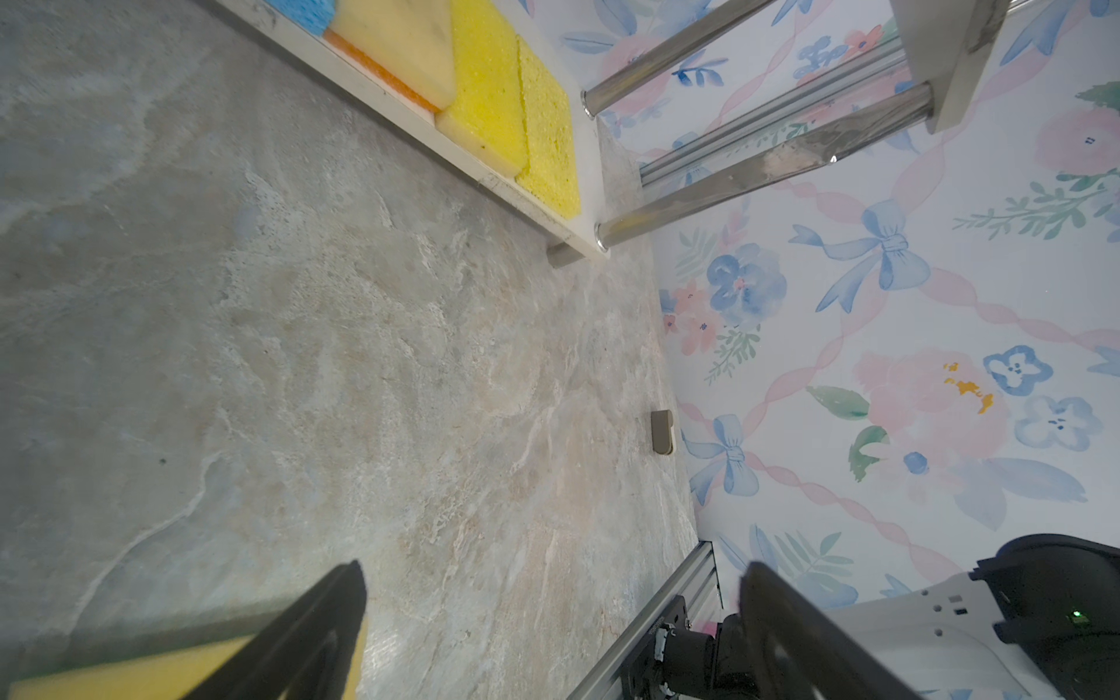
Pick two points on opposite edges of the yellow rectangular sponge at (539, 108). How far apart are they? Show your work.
True size: about 12.7 cm
Edge pixels: (533, 53), (550, 207)
Apparent size = sqrt((550 - 533)^2 + (207 - 53)^2) = 155 px
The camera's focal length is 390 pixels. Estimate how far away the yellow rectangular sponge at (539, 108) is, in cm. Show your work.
Distance = focal length * true size / apparent size = 390 * 12.7 / 155 = 32.0 cm
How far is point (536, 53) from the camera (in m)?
0.37
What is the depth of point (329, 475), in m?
0.22
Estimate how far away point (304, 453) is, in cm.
21.4
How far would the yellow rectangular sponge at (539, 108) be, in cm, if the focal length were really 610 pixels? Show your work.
Distance = focal length * true size / apparent size = 610 * 12.7 / 155 = 50.0 cm
